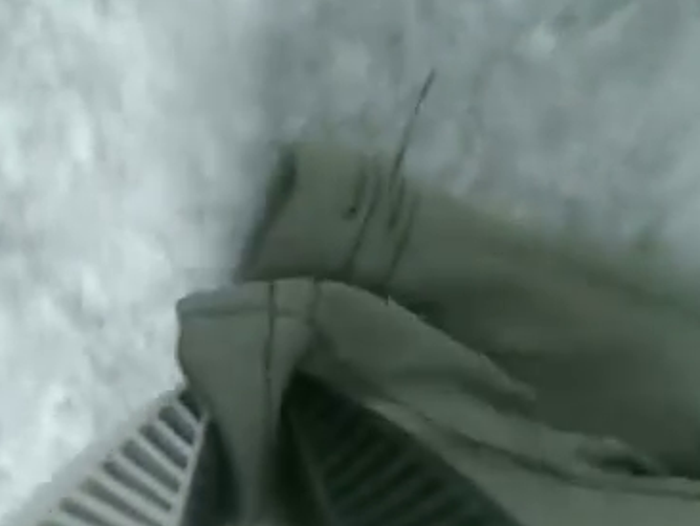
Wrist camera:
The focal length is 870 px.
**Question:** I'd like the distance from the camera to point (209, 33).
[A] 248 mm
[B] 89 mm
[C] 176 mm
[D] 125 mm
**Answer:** D

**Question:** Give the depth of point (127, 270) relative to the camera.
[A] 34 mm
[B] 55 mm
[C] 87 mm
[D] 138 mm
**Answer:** D

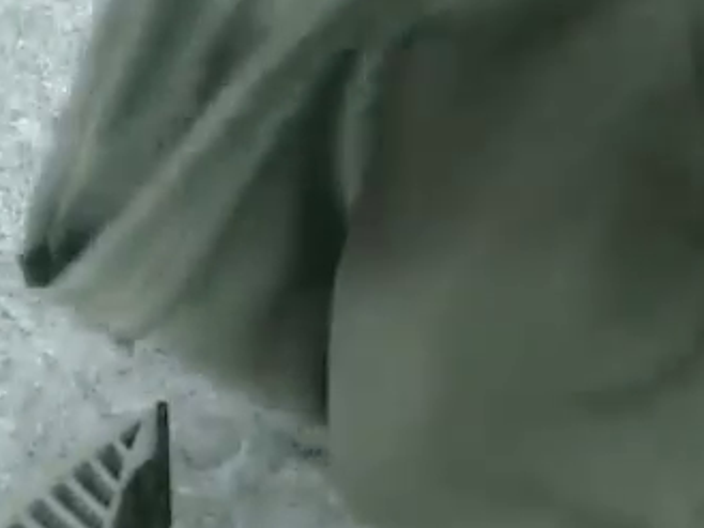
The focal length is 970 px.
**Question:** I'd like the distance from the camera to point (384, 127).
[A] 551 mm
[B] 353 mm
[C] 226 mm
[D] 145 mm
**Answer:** D

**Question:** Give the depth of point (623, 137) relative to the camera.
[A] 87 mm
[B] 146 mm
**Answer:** B

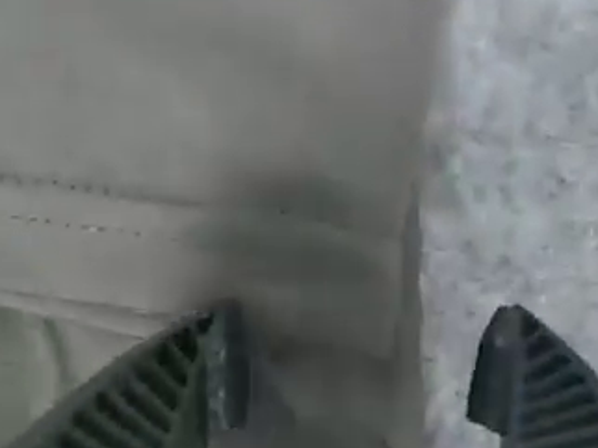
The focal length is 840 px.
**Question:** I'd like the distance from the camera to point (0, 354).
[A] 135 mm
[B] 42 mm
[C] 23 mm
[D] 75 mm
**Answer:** A

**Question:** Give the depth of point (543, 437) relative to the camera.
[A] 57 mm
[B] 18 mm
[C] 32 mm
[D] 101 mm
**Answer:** D

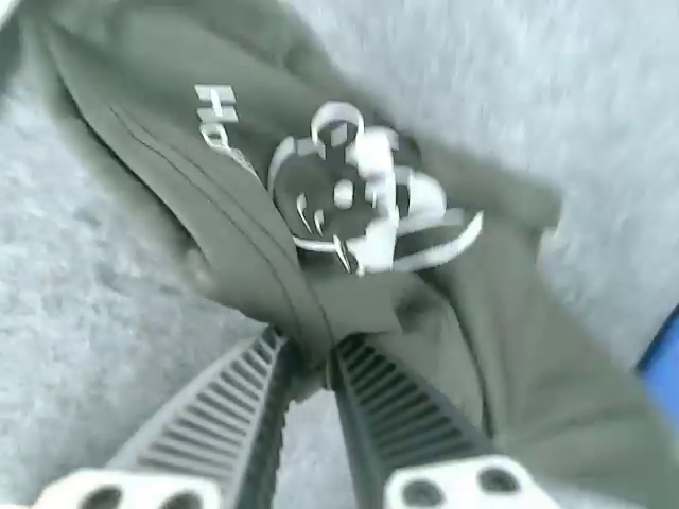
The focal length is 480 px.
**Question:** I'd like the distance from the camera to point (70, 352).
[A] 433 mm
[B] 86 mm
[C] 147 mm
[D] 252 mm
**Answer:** D

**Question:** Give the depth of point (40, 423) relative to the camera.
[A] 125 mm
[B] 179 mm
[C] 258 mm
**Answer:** C

